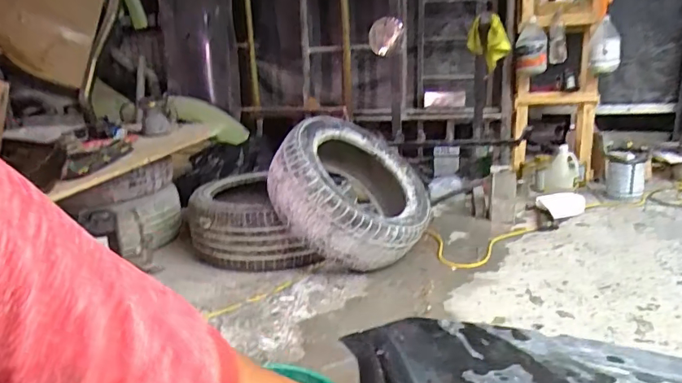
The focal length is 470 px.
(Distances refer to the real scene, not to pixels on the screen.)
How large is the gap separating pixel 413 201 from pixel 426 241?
194mm

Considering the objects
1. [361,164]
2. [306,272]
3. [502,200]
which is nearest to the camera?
[306,272]

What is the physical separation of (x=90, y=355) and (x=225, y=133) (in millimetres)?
2550

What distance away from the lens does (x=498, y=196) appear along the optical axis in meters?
2.12

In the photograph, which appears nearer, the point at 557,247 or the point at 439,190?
the point at 557,247

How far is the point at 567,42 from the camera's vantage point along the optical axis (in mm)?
2462

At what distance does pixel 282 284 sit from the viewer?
166.5cm

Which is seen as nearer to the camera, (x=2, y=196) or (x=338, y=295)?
(x=2, y=196)

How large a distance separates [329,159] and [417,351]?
1256mm

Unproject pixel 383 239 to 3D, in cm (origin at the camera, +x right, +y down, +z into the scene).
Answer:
(13.8, 15.5, 152.1)

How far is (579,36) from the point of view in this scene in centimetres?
249.9

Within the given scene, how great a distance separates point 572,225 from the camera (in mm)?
1994

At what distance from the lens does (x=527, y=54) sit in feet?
8.19

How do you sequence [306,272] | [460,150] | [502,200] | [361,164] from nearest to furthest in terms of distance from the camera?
1. [306,272]
2. [361,164]
3. [502,200]
4. [460,150]

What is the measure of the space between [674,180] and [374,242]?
184.9 cm

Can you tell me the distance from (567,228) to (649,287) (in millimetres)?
493

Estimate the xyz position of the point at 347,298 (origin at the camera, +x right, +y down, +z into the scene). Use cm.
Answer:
(2.0, 34.5, 152.8)

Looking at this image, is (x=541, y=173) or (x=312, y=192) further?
(x=541, y=173)

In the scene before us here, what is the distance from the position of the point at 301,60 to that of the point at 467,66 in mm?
966

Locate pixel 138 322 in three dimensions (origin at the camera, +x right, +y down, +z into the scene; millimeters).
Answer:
(-101, 66, 238)

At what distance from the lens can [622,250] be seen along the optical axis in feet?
5.75

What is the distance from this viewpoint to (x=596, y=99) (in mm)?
2591

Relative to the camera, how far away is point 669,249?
5.723ft
